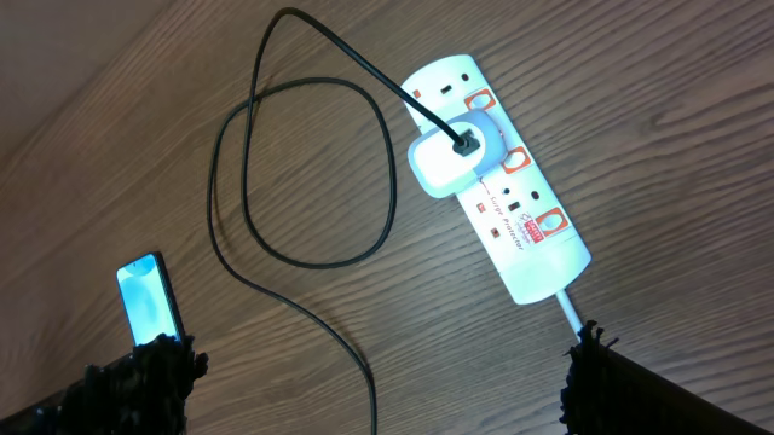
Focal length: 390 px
In this picture, the socket at <514, 212> is left of the gripper or right?
Answer:
right
How much reach is still needed along the approach axis to get level with the white adapter at <446, 160>, in cm?
Answer:
about 20.5 cm
how far left or right do the fingers have to go to be in line with the white adapter at <446, 160>
Answer in cm.
Answer:
right 4.5 cm
How far past the fingertips, in the pointing direction, is the socket at <514, 212>, in cm?
Answer:
about 20.3 cm
